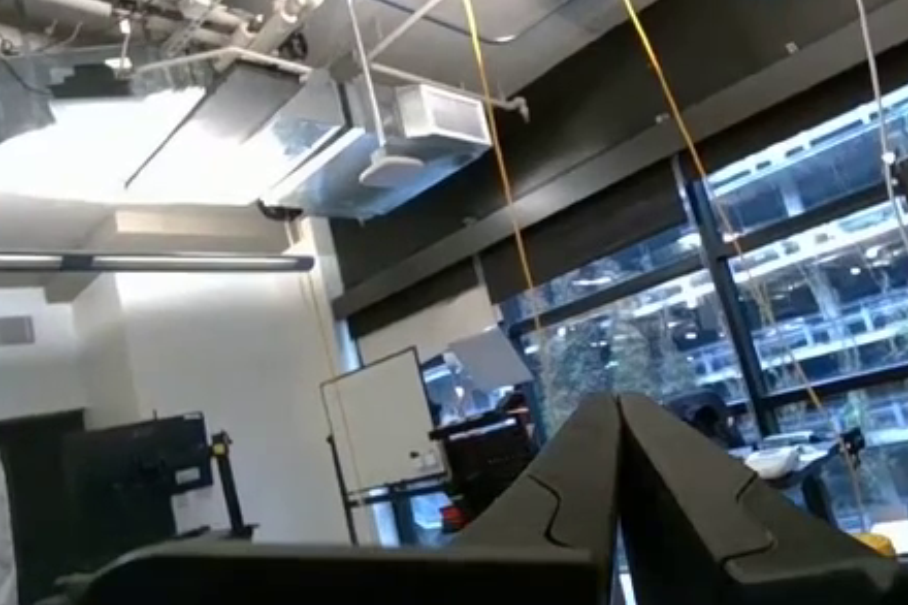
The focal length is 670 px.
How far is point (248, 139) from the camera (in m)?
3.482
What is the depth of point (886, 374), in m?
3.132
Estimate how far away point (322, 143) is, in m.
3.596
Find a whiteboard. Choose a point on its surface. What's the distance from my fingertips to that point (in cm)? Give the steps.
Where the fingertips would meet: at (598, 420), depth: about 11.0 cm
Whiteboard: at (376, 403), depth: about 442.3 cm
Forward = object depth - fingertip depth = 442.3 - 11.0 = 431.3 cm
Right of the fingertips: about -106.9 cm
Down from the fingertips: about 64.0 cm
Total distance = sqrt(forward^2 + right^2 + down^2) = sqrt(431.3^2 + (-106.9)^2 + 64.0^2) = 448.9 cm
